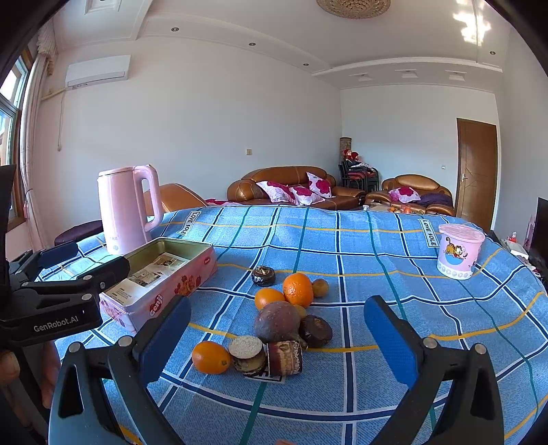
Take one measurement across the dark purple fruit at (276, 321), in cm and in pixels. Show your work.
Real size ≈ 4.4 cm
Edges: (254, 319), (299, 325)
Apparent size = √((299 - 254)² + (325 - 319)²) = 45 px
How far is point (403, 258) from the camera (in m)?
0.371
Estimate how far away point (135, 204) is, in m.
0.442
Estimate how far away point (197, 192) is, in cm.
246.0
